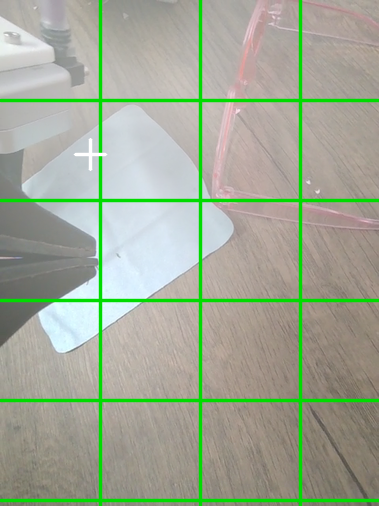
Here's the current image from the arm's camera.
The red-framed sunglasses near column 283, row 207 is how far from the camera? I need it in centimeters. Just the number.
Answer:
17.6
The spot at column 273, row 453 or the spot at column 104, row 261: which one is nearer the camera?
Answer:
spot at column 273, row 453
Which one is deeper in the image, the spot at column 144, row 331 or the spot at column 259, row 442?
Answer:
spot at column 144, row 331
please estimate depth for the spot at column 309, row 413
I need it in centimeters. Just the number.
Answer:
14.0
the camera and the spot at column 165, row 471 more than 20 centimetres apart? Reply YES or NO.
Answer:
NO
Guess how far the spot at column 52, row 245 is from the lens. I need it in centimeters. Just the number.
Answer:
6.7
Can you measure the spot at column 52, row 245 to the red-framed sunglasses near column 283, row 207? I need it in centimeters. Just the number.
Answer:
14.0
